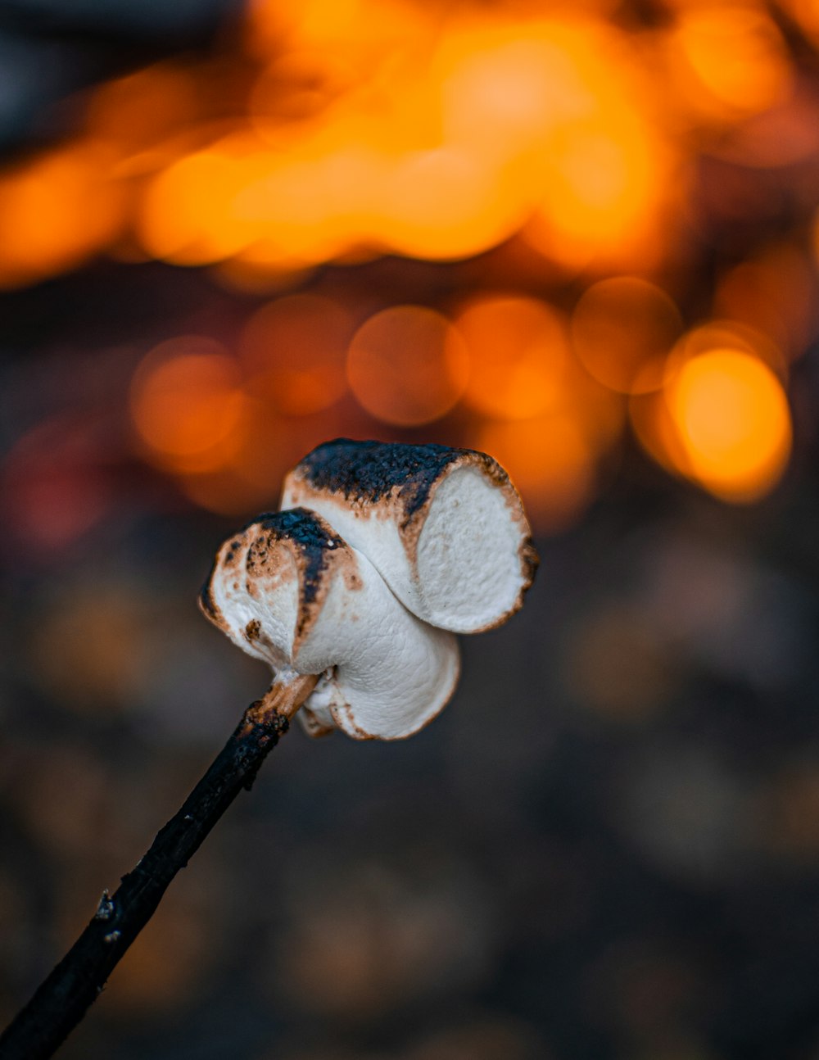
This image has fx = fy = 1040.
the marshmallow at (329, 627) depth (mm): 139
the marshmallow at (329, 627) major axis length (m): 0.038
